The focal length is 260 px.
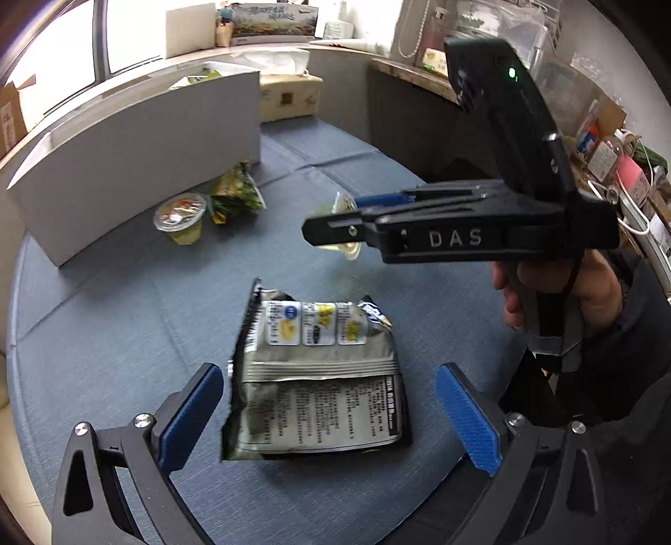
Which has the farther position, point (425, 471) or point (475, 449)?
point (425, 471)

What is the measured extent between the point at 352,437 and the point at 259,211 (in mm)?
208

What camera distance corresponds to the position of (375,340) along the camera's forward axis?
14.1 cm

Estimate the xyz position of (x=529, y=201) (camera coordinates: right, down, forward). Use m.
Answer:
(0.082, -0.037, 0.079)

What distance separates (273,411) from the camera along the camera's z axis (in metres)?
0.116

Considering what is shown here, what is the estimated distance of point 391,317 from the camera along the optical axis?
0.191 meters

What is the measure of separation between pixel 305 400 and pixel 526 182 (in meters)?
0.146

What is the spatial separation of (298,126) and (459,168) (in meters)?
1.045

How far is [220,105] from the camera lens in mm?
190

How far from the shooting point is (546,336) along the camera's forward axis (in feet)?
0.402

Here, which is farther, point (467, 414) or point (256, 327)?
point (256, 327)

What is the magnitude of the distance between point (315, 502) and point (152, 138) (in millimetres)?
317

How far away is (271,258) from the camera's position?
0.675 ft

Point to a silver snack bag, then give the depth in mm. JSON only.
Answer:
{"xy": [314, 377], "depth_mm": 124}

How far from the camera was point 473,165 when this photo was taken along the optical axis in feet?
3.310

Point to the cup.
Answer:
[342, 206]

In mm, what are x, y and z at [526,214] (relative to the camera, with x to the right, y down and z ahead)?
(72, -28, 71)

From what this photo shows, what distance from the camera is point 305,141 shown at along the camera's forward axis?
325 mm

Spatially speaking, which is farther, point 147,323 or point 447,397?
point 147,323
